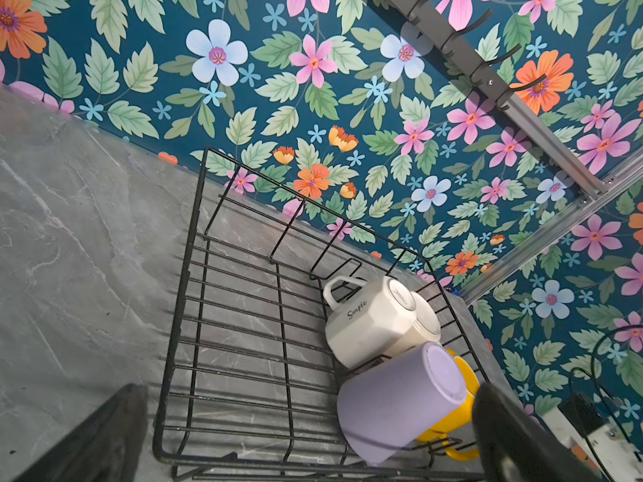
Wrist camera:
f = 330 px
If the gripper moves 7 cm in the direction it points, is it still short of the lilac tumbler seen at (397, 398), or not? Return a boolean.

true

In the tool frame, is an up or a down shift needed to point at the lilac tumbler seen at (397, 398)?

down

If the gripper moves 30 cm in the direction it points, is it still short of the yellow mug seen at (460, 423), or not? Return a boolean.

false

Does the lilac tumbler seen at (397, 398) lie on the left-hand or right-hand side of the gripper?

right

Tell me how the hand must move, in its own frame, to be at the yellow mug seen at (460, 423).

right: 18.7 cm / down: 30.9 cm / forward: 19.1 cm

